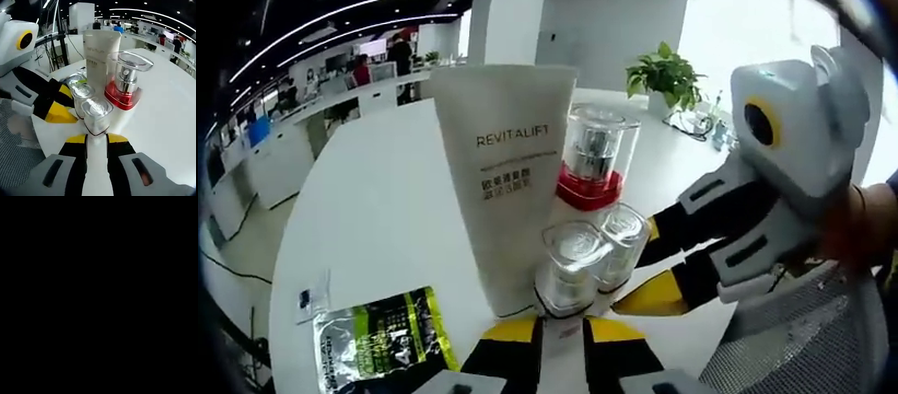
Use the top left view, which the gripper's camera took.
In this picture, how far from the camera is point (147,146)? I'd say 15.6 cm.
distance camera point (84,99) Approximately 9.5 cm.
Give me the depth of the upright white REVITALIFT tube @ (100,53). I'd estimate 9.0 cm.
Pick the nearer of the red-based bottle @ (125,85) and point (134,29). It's the red-based bottle @ (125,85).
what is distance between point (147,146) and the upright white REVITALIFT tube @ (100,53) About 21.1 cm apart.
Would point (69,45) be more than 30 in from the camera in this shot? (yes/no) Yes
